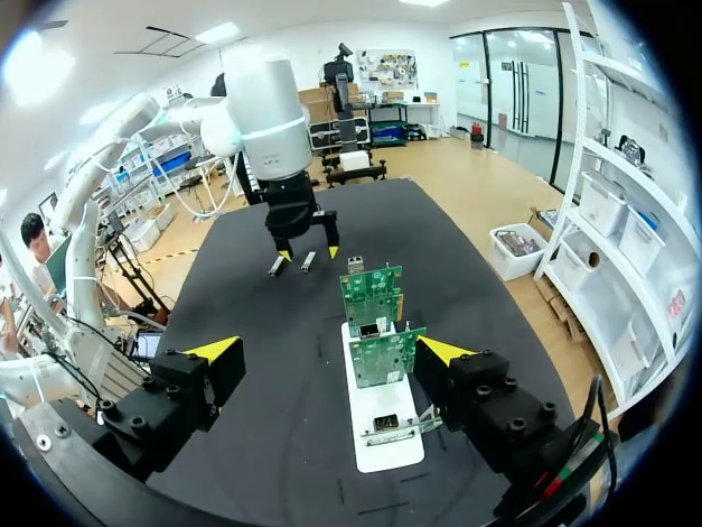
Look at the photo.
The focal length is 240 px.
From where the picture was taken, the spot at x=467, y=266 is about 42.3 cm away.
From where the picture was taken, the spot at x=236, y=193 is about 254.0 cm away.
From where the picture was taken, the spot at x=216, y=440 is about 21.9 cm away.
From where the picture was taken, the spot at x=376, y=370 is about 22.4 cm away.
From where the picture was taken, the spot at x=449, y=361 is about 7.8 cm away.
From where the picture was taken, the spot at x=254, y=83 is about 21.8 cm away.
